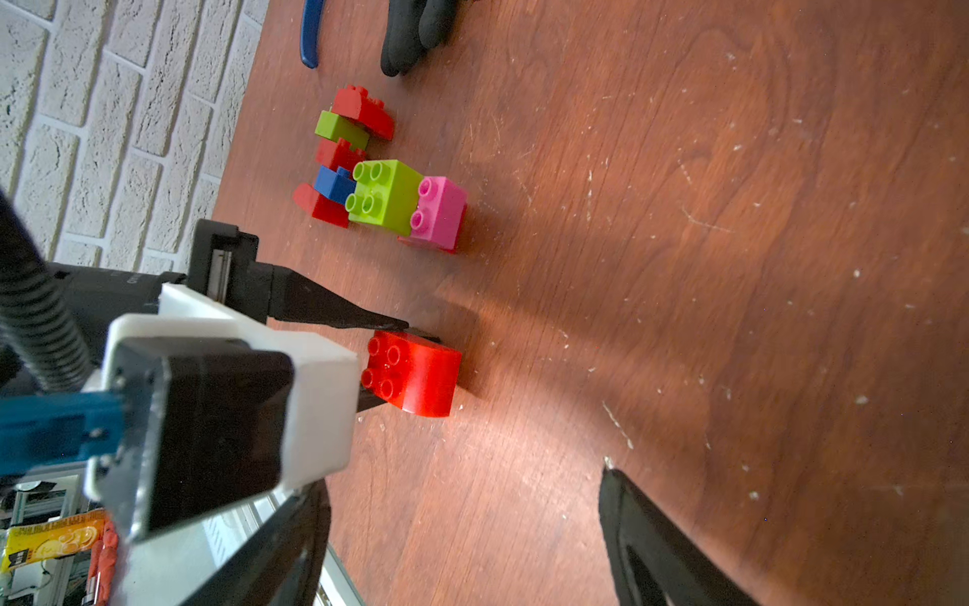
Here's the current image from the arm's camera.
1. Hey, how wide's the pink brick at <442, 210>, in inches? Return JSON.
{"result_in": 1}
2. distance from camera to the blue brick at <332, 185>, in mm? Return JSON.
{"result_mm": 258}
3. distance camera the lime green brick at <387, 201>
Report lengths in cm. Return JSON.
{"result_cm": 17}
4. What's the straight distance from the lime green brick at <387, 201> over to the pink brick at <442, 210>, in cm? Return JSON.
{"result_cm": 3}
